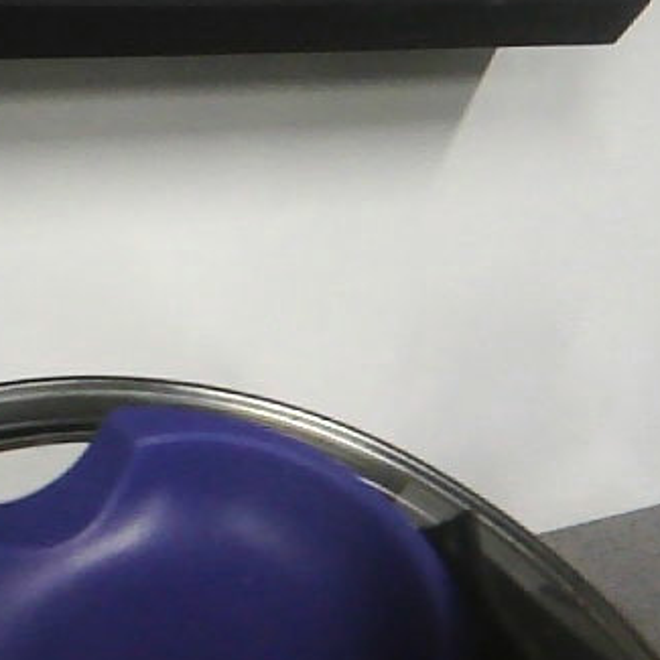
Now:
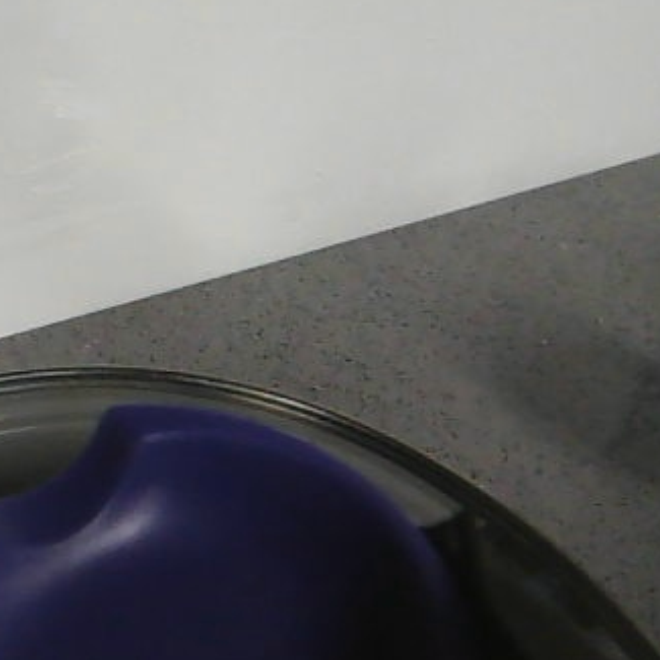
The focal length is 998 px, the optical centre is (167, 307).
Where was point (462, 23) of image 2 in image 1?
[567, 373]
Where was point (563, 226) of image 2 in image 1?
out of view
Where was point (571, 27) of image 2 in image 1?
out of view
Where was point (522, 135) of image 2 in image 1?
[629, 460]
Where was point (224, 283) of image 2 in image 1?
hidden
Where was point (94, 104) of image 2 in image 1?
hidden
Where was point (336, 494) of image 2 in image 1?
on the gripper
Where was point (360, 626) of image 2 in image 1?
on the gripper
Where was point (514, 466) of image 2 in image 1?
out of view
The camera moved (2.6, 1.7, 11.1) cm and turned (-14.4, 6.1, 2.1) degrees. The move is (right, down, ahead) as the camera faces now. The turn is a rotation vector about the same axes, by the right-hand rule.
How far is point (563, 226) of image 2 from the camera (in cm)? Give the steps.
Same point in image 1: out of view, so can't triangulate
Estimated depth ≈ 52.7 cm
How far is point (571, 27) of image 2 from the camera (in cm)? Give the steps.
Same point in image 1: out of view, so can't triangulate
Estimated depth ≈ 51.0 cm
